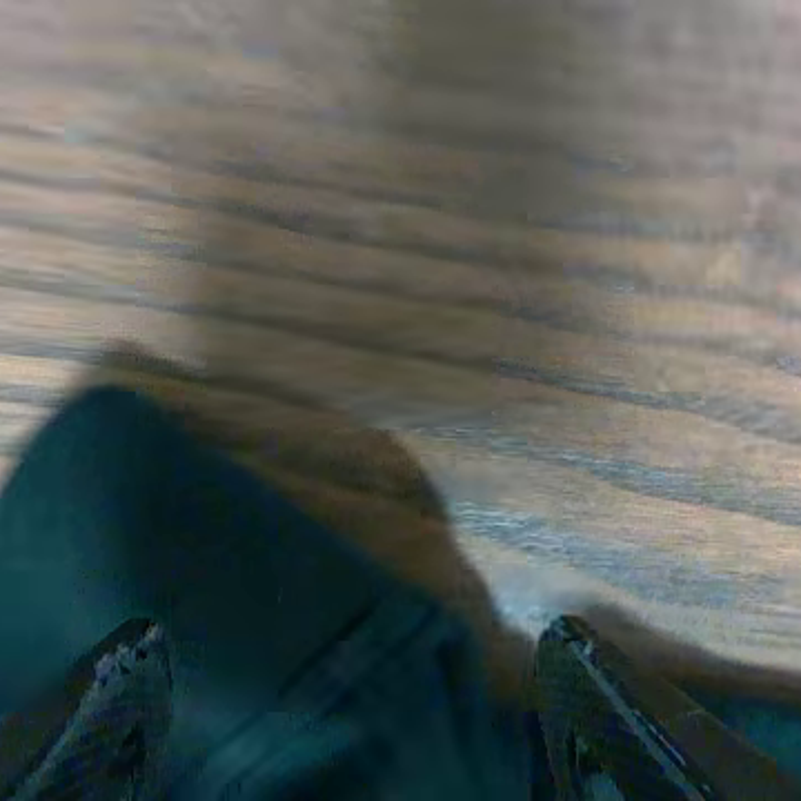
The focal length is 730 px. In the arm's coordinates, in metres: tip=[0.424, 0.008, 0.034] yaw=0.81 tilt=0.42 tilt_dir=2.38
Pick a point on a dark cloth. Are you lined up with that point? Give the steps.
Dark cloth: pixel (130, 535)
Going straight down, the gripper lands at: (350, 568)
Offset right in the image ≈ -0.042 m
Offset up in the image ≈ 0.006 m
Image right, in the arm's axes = (cos(yaw), sin(yaw)) = (cos(0.81), sin(0.81)) = (0.689, 0.724)
Image up, in the arm's axes = (-sin(yaw), cos(yaw)) = (-0.724, 0.689)
Move = offset right × image right + offset up × image up = -0.042 × (0.689, 0.724) + 0.006 × (-0.724, 0.689) = (-0.033, -0.026) m
Goal = tip + move = (0.424, 0.008) + (-0.033, -0.026) = (0.391, -0.018) m
Length of the move = √((-0.033)² + (-0.026)²) = 0.042 m
Lined up (within 0.02 m)? 0.042 ≥ 0.02, so no
